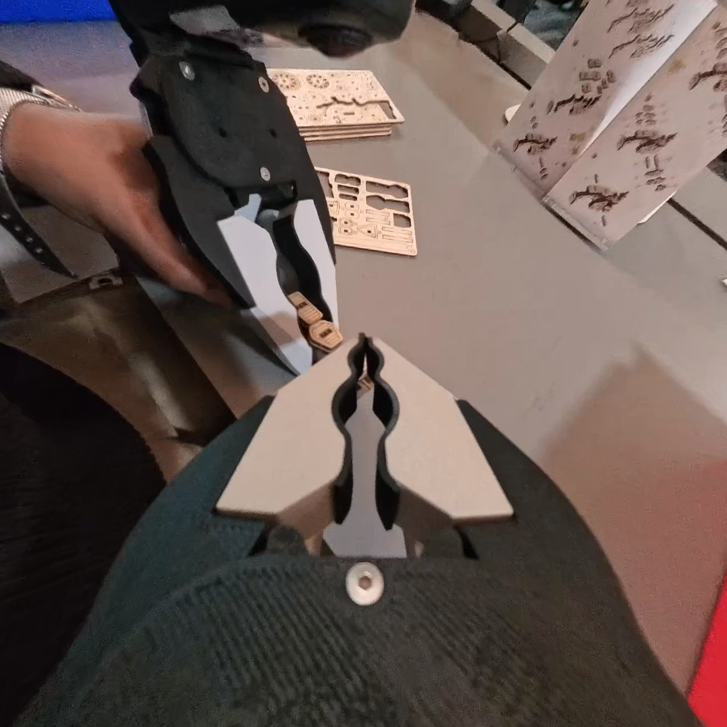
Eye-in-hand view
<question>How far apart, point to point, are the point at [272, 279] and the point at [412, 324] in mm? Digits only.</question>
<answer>121</answer>
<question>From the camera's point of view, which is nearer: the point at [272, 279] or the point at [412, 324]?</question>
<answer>point at [272, 279]</answer>
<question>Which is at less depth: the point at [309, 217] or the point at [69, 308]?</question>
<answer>point at [309, 217]</answer>
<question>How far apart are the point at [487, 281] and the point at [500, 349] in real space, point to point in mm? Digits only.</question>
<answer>70</answer>
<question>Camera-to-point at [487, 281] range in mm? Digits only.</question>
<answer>285</answer>
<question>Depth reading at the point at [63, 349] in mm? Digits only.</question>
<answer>264</answer>
